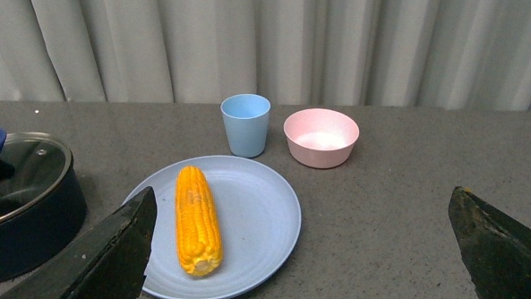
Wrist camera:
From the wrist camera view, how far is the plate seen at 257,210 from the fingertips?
0.383 metres
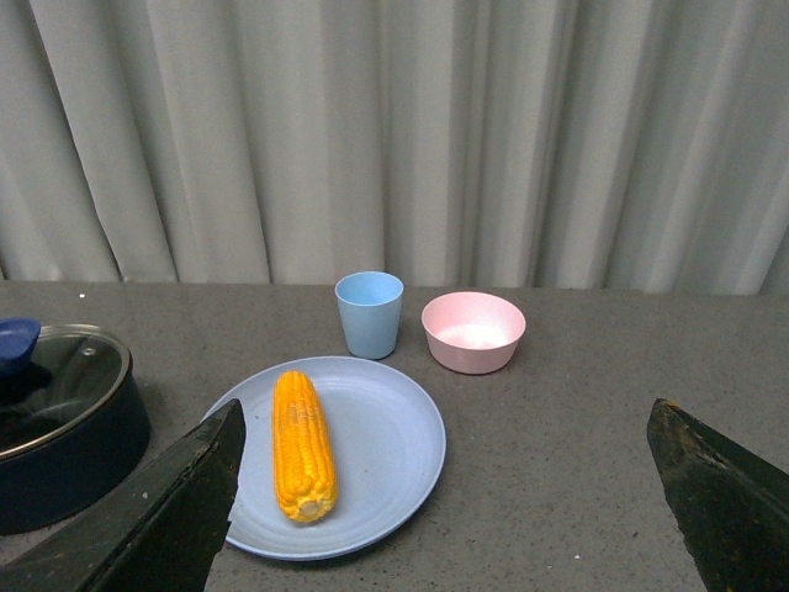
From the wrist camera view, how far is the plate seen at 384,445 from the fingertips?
0.371 metres
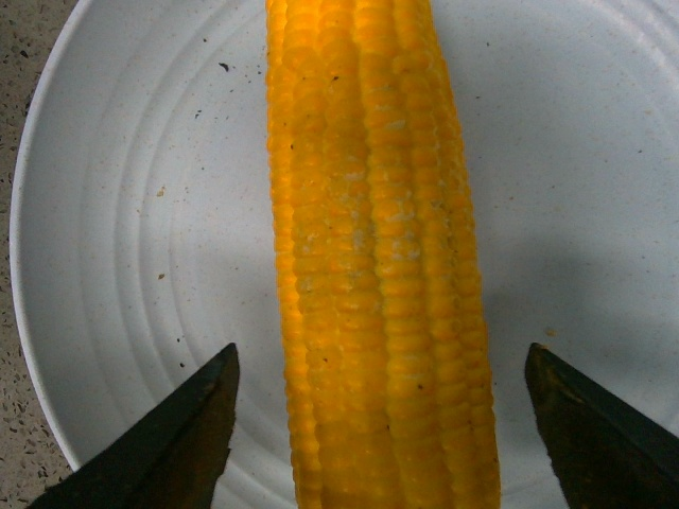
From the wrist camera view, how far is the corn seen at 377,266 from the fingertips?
0.029 metres
